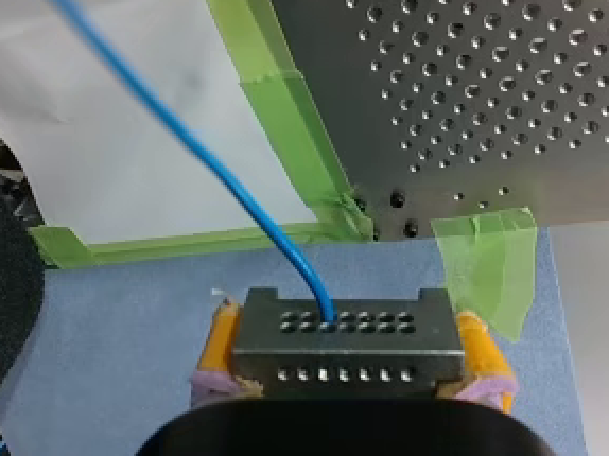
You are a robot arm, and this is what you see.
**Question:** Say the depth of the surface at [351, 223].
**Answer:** The distance between the lens and the surface at [351, 223] is 48.3 centimeters.

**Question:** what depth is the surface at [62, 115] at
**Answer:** In this image, the depth of the surface at [62, 115] is roughly 50.4 centimeters.

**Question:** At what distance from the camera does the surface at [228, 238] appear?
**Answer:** As far as I can tell, the surface at [228, 238] is 54.7 centimeters from the camera.

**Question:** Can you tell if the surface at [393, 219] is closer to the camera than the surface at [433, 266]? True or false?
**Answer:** true

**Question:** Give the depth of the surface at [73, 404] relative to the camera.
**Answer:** The distance from the camera to the surface at [73, 404] is 74.9 centimeters.

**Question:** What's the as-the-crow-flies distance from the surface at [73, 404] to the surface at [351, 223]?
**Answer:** The vector from the surface at [73, 404] to the surface at [351, 223] has a length of 45.0 centimeters.

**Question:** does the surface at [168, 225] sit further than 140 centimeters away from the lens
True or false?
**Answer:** false

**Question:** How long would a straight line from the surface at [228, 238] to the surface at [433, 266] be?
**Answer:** The real-world distance between the surface at [228, 238] and the surface at [433, 266] is approximately 18.1 centimeters.

